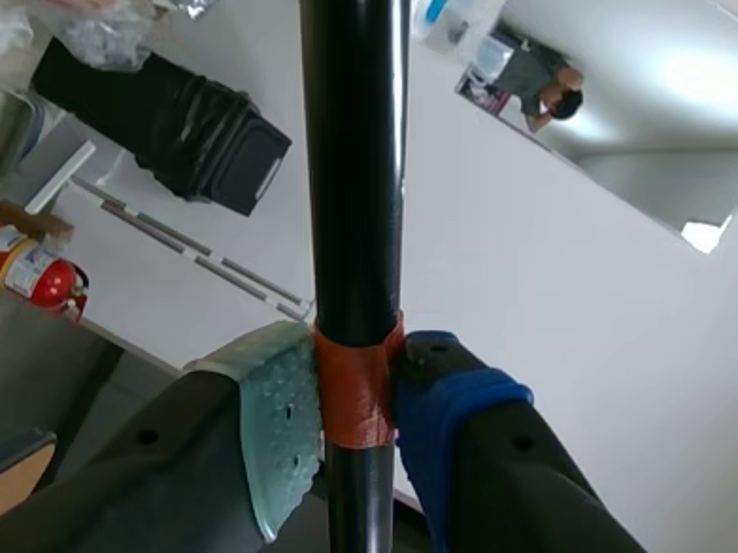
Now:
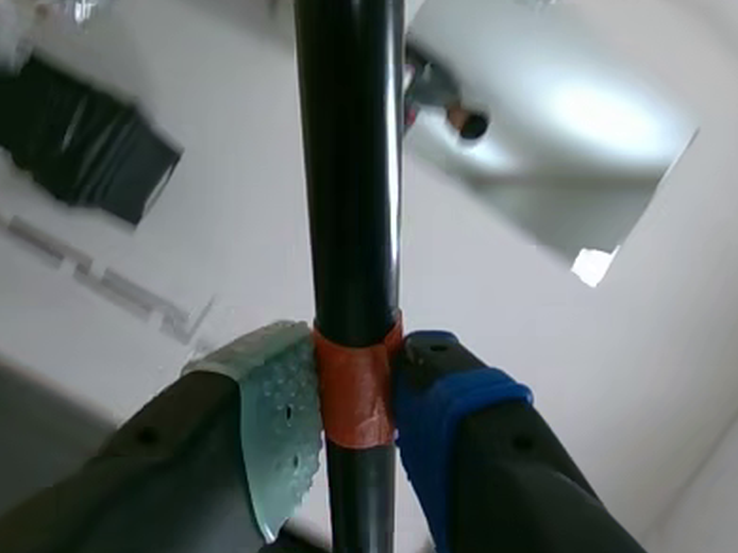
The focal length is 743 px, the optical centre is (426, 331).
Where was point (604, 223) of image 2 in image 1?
[715, 191]
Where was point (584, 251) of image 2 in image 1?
[690, 224]
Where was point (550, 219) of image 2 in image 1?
[657, 190]
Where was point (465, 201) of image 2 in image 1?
[566, 174]
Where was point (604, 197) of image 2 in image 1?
[715, 164]
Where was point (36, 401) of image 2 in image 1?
[160, 385]
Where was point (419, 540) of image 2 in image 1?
hidden
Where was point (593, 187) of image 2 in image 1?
[703, 155]
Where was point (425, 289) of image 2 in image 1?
[530, 267]
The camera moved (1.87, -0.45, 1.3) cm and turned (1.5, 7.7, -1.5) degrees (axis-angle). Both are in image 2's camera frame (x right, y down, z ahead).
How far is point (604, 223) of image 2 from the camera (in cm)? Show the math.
Match in image 1: (715, 191)
Lens distortion: small
Corrected for the turn = (715, 191) rotated by (-1.5, -7.7, 1.5) degrees = (607, 222)
Shift in x = 607 − 604 = 3 px, too small to triangulate
Estimated depth ≈ 232.1 cm
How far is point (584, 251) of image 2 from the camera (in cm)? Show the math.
Match in image 1: (690, 224)
Lens distortion: small
Corrected for the turn = (690, 224) rotated by (-1.5, -7.7, 1.5) degrees = (584, 253)
Shift in y = 253 − 251 = 2 px, too small to triangulate
Estimated depth ≈ 232.6 cm
